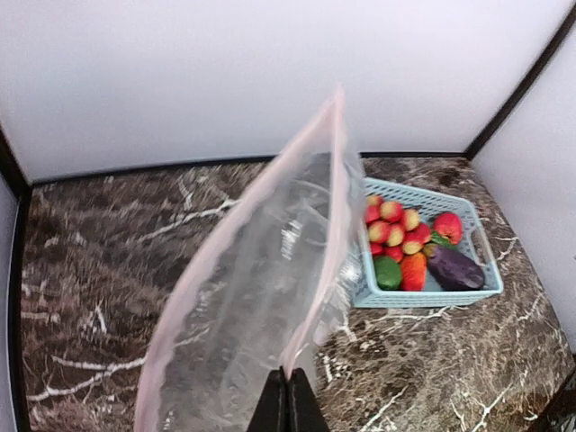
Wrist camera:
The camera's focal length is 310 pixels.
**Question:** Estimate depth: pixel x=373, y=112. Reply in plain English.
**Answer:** Pixel x=373, y=112 lies at roughly 610 mm from the camera.

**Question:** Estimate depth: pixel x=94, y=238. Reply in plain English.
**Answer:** Pixel x=94, y=238 lies at roughly 416 mm from the camera.

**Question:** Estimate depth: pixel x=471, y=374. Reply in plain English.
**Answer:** Pixel x=471, y=374 lies at roughly 430 mm from the camera.

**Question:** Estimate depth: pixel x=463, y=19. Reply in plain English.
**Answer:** Pixel x=463, y=19 lies at roughly 446 mm from the camera.

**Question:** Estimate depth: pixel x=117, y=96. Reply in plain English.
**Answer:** Pixel x=117, y=96 lies at roughly 402 mm from the camera.

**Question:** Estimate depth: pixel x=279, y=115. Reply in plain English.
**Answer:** Pixel x=279, y=115 lies at roughly 547 mm from the camera.

